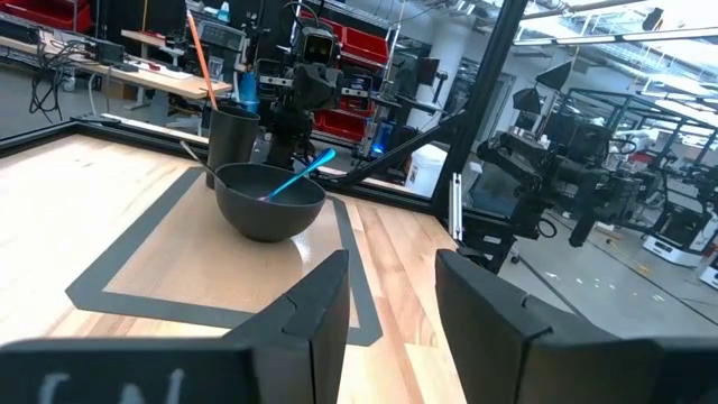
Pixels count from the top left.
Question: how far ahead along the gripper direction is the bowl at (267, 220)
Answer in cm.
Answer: 31.1 centimetres

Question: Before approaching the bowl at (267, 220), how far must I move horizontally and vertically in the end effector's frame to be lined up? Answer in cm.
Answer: 12.6 centimetres left, 11.2 centimetres down

